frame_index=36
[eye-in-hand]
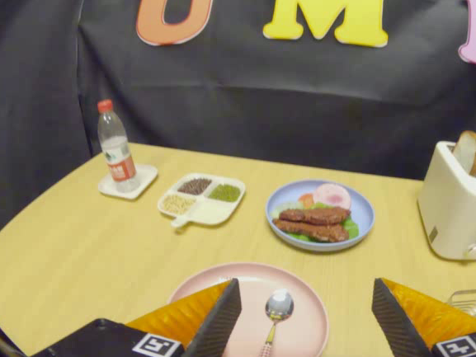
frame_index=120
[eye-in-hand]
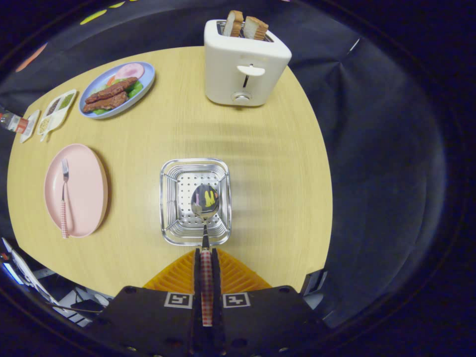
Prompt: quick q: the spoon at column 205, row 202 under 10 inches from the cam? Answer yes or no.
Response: Yes

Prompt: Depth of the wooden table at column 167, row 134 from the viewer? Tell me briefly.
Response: The wooden table at column 167, row 134 sits about 10.4 inches away.

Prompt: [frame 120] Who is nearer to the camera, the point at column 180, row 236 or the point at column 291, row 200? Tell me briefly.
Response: That's the point at column 180, row 236.

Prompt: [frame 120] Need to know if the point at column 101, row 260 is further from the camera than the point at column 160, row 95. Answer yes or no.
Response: No

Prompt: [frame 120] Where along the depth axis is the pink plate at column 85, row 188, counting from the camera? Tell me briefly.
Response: 8.1 inches.

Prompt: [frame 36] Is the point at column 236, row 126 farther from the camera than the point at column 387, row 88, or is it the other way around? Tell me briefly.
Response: The point at column 236, row 126 is the farther one.

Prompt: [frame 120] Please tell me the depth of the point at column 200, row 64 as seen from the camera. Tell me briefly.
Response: Depth: 11.9 inches.

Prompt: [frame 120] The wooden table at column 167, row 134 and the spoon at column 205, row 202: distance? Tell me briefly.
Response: My estimate is 7.0 inches.

